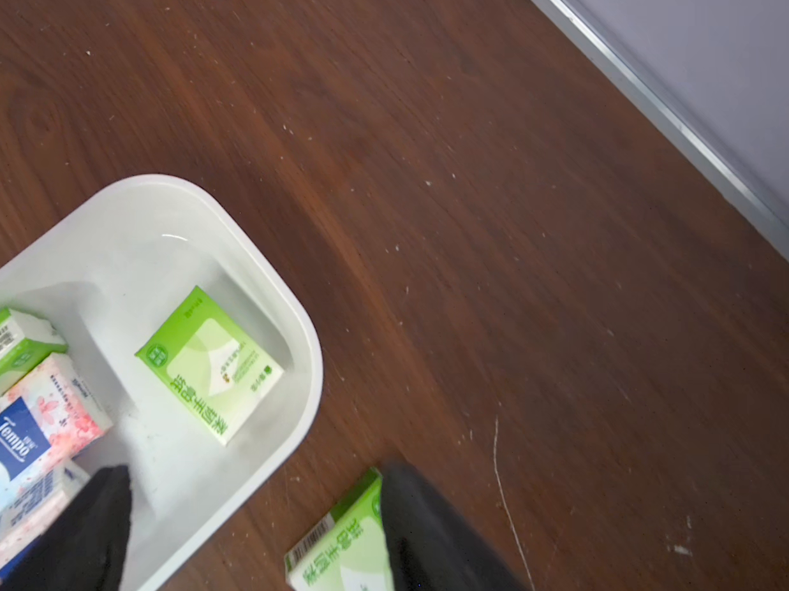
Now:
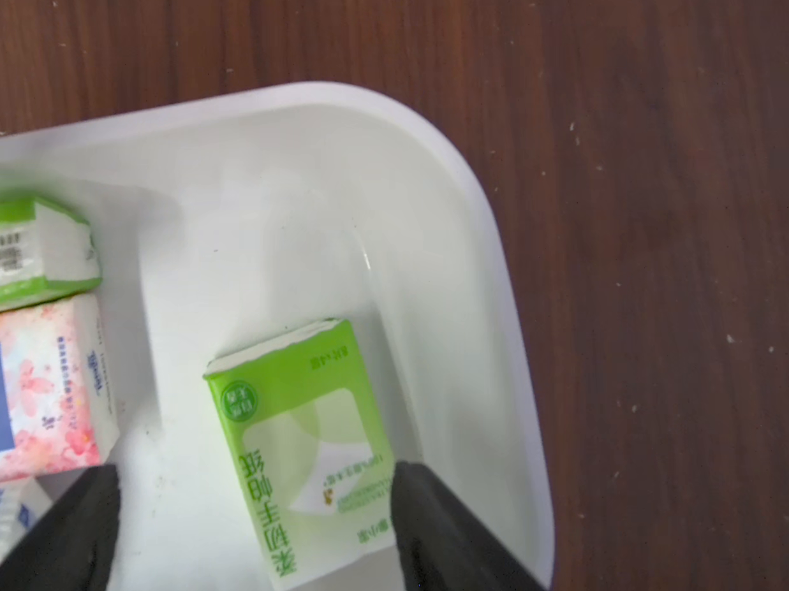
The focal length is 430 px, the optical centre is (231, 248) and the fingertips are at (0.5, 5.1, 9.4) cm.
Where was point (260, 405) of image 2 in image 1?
[168, 351]
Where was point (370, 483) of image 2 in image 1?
[245, 358]
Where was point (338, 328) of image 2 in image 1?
[192, 292]
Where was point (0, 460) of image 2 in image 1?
[46, 458]
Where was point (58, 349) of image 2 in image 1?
[53, 382]
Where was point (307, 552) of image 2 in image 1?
[229, 413]
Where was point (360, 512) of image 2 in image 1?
[246, 376]
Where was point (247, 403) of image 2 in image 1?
[161, 354]
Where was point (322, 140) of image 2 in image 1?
[139, 208]
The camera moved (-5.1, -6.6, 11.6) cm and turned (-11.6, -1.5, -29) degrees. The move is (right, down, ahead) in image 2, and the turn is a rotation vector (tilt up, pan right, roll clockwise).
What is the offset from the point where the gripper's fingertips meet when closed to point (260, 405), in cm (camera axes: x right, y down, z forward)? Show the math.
Same point in image 1: (168, 351)
Lens distortion: small
Corrected for the turn = (168, 351) rotated by (11.6, 1.5, 29) degrees = (160, 226)
Parallax in y = 226 - 405 = -179 px
Pixels from centre = 226 - 248 = -22 px
Depth = (focal length × move down - pixels from centre × move ahead) / parallax = (430 × (-6.6) - (-22) × 11.6) / (-179) = (-2838 - (-255.2)) / (-179) = -2582.8 / (-179) = 14.4 cm
Right of the camera ≈ 1.0 cm
Down from the camera ≈ 4.9 cm
Offset = (right, down, depth) - fingertips = (1.0, 4.9, 14.4) - (0.5, 5.1, 9.4) = (0.5, -0.2, 5.0) cm
Would closing now pinch that exact spot? no
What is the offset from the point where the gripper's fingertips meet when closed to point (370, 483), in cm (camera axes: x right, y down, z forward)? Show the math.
Same point in image 1: (245, 358)
Lens distortion: small
Corrected for the turn = (245, 358) rotated by (11.6, 1.5, 29) degrees = (223, 268)
Parallax in y = 268 - 483 = -215 px
Pixels from centre = 268 - 248 = 20 px
Depth = (focal length × move down - pixels from centre × move ahead) / parallax = (430 × (-6.6) - 20 × 11.6) / (-215) = (-2838 - 232) / (-215) = -3070 / (-215) = 14.3 cm
Right of the camera ≈ 4.6 cm
Down from the camera ≈ 7.3 cm
Offset = (right, down, depth) - fingertips = (4.6, 7.3, 14.3) - (0.5, 5.1, 9.4) = (4.1, 2.2, 4.9) cm
Would closing now pinch that exact spot? no
